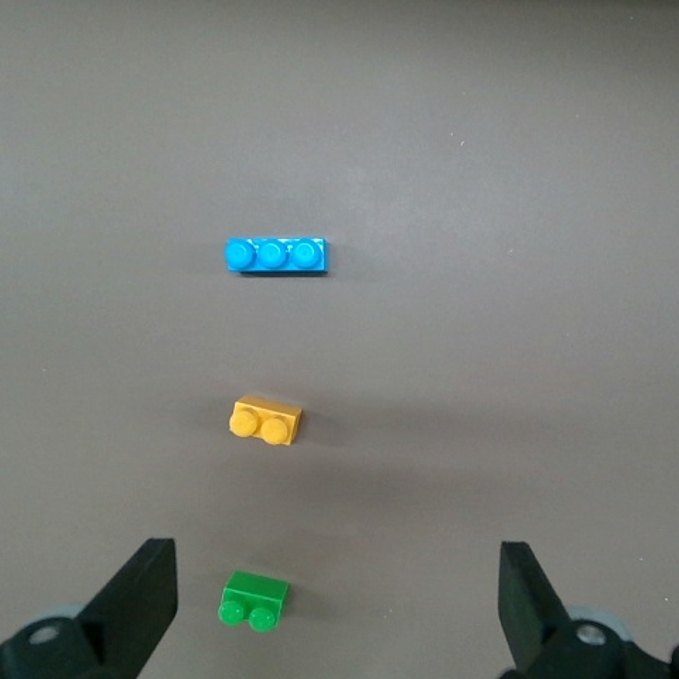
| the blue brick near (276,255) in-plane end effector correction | 8 centimeters left, then 12 centimeters up. |
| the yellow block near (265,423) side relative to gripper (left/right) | Left. |
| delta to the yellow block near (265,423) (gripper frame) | 10 centimeters left, then 5 centimeters down, then 36 centimeters forward. |
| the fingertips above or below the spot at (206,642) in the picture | Above. |
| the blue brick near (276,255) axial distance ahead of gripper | 37 centimeters. |
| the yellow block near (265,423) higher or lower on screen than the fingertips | Higher. |
